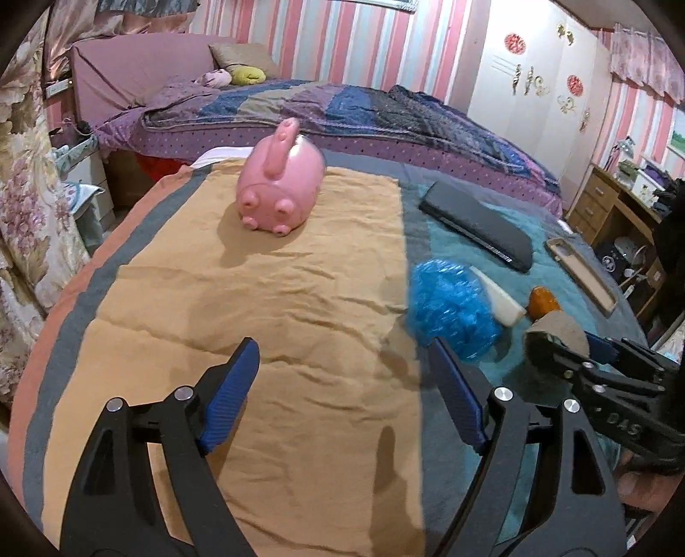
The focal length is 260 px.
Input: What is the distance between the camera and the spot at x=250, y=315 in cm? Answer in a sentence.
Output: The spot at x=250, y=315 sits about 16.0 centimeters away.
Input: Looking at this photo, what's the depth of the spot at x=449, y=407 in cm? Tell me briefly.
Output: Around 8.5 centimeters.
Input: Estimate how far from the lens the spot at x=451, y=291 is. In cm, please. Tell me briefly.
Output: About 14.7 centimeters from the camera.
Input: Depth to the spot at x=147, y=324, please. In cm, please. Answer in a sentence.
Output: It's roughly 13.6 centimeters from the lens.
